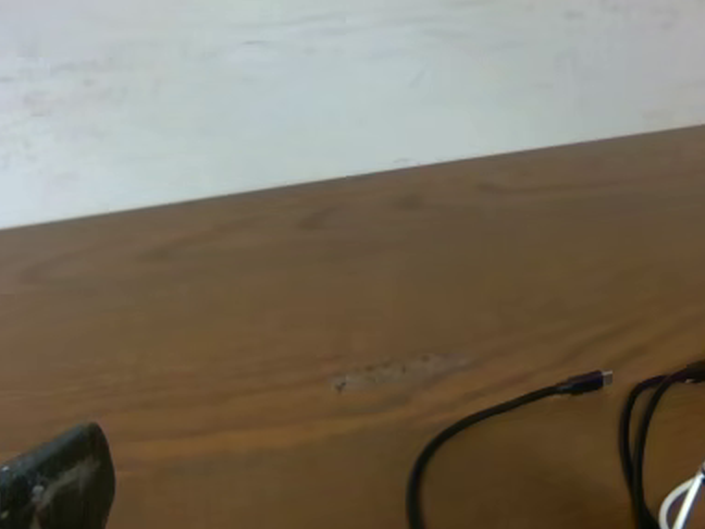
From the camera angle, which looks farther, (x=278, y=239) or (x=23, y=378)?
(x=278, y=239)

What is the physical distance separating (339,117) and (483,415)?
1.172ft

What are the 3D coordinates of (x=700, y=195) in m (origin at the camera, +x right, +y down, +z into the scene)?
(0.304, -0.061, 0.501)

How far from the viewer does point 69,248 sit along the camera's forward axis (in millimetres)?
566

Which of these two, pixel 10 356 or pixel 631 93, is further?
pixel 631 93

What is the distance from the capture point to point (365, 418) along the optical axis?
33.4 cm

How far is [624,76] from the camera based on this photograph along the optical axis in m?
0.593

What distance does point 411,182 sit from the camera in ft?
1.961

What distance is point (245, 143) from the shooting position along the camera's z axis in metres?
0.591

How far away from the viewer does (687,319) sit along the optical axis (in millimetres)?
365

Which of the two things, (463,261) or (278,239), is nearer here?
(463,261)

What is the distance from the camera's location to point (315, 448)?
1.055 ft

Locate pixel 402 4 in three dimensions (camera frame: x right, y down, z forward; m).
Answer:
(0.046, -0.234, 0.540)

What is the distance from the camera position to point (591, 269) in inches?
16.87

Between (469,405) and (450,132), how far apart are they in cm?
35.0

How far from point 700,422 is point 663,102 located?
432mm

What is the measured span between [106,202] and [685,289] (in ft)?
1.703
